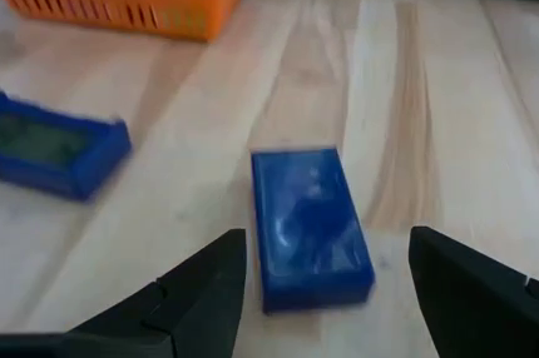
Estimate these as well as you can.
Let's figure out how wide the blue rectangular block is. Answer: ~3.4 cm
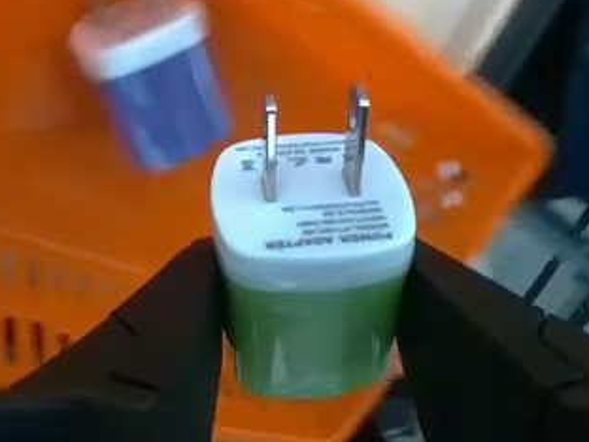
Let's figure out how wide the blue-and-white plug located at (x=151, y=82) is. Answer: ~2.4 cm
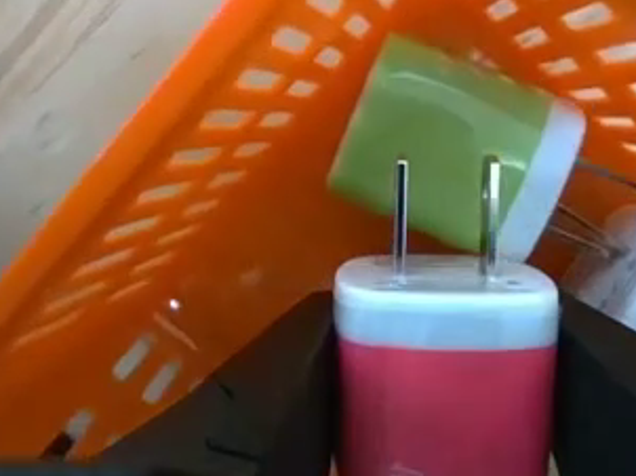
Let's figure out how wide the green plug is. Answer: ~3.5 cm
